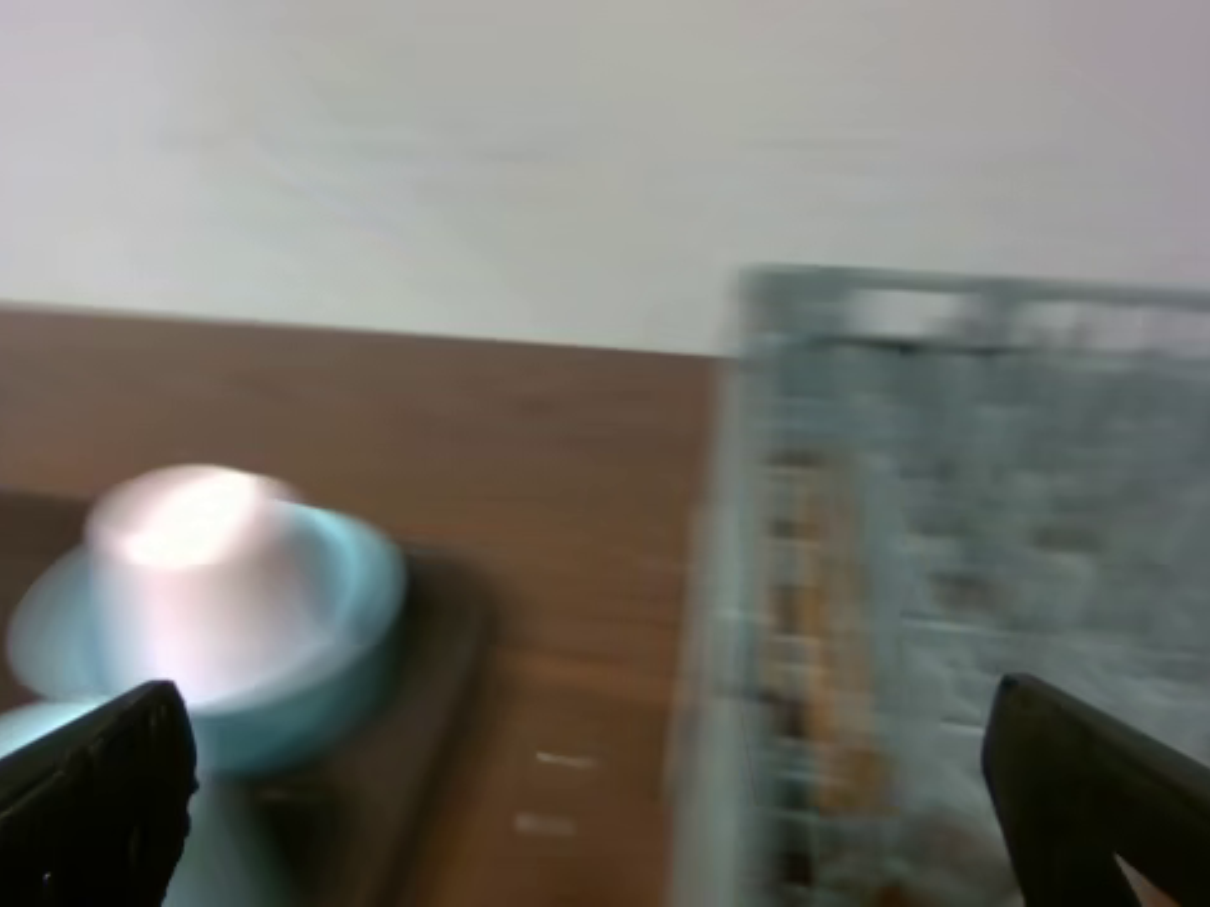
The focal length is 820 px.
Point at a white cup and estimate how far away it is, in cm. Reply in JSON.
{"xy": [210, 621], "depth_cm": 26.3}
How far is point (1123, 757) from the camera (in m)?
0.072
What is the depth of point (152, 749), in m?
0.093
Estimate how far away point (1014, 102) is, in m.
0.497
